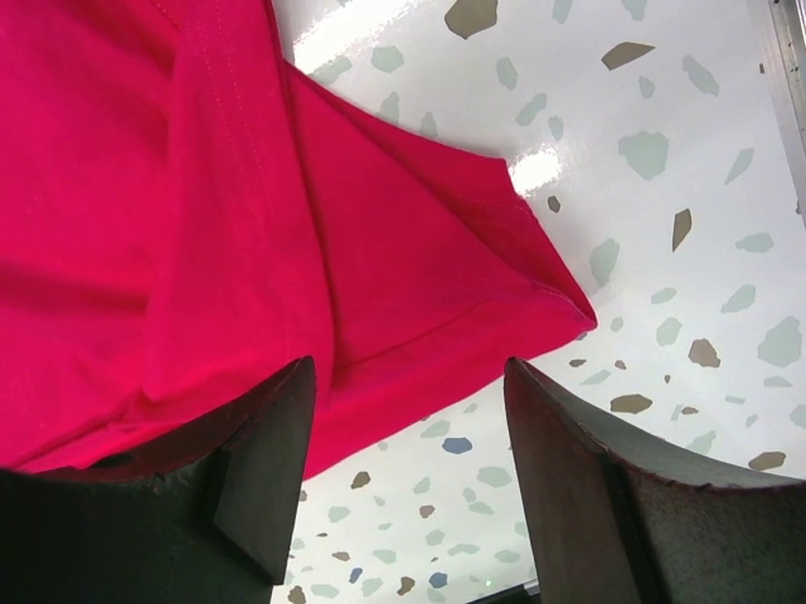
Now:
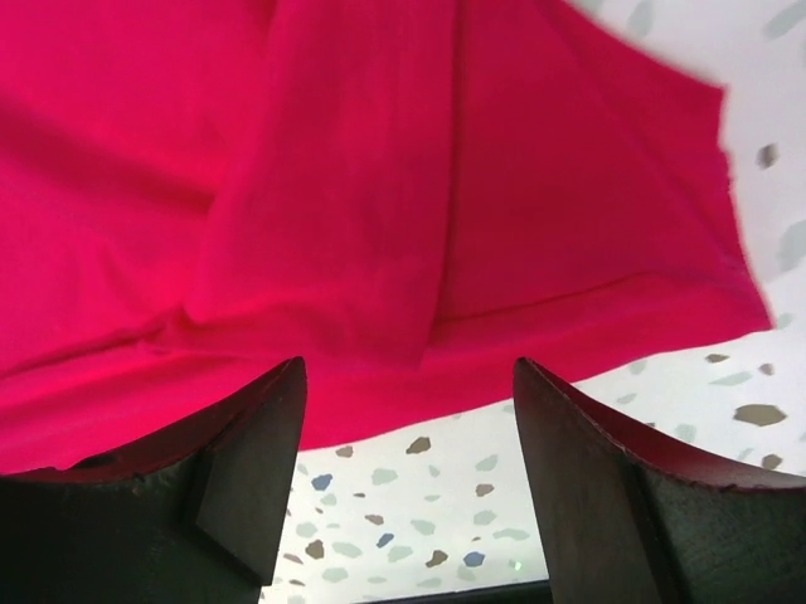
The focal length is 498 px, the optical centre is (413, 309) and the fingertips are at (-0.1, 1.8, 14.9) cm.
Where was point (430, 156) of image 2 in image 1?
[302, 243]
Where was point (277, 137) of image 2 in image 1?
[187, 246]
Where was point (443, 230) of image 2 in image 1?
[327, 296]
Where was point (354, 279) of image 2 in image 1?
[268, 344]
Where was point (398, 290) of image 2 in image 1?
[304, 347]
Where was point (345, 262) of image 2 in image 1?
[258, 331]
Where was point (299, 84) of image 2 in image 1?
[194, 206]
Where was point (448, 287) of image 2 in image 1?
[343, 339]
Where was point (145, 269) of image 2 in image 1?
[107, 365]
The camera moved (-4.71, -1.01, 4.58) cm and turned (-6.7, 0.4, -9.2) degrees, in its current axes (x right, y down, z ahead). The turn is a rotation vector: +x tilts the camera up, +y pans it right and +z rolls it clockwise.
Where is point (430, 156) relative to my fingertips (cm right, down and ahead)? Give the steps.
In image 1: (302, 243)
Lens distortion: small
Corrected for the turn = (302, 243) rotated by (6.7, -0.4, 9.2) degrees = (313, 165)
Parallax in x = 313 - 430 = -117 px
Pixels from centre = 313 - 413 = -100 px
Depth = (focal length × move right - pixels from centre × move ahead) / parallax = (498 × (-4.71) - (-100) × 4.58) / (-117) = (-2345.58 - (-458)) / (-117) = -1887.58 / (-117) = 16.1 cm
Right of the camera = (x - centre x) × depth / focal length = (430 - 413) × 16.1 / 498 = 0.5 cm
Down from the camera = (y - centre y) × depth / focal length = (156 - 309) × 16.1 / 498 = -4.9 cm
Offset = (right, down, depth) - fingertips = (0.5, -4.9, 16.1) - (-0.1, 1.8, 14.9) = (0.6, -6.7, 1.2) cm
Between the fingers? no
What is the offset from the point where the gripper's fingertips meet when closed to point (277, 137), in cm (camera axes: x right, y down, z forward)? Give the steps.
In image 1: (187, 246)
Lens distortion: small
Corrected for the turn = (187, 246) rotated by (6.7, -0.4, 9.2) degrees = (195, 149)
Parallax in x = 195 - 277 = -82 px
Pixels from centre = 195 - 413 = -218 px
Depth = (focal length × move right - pixels from centre × move ahead) / parallax = (498 × (-4.71) - (-218) × 4.58) / (-82) = (-2345.58 - (-998.44)) / (-82) = -1347.14 / (-82) = 16.4 cm
Right of the camera = (x - centre x) × depth / focal length = (277 - 413) × 16.4 / 498 = -4.5 cm
Down from the camera = (y - centre y) × depth / focal length = (137 - 309) × 16.4 / 498 = -5.7 cm
Offset = (right, down, depth) - fingertips = (-4.5, -5.7, 16.4) - (-0.1, 1.8, 14.9) = (-4.4, -7.5, 1.5) cm
Between the fingers? no
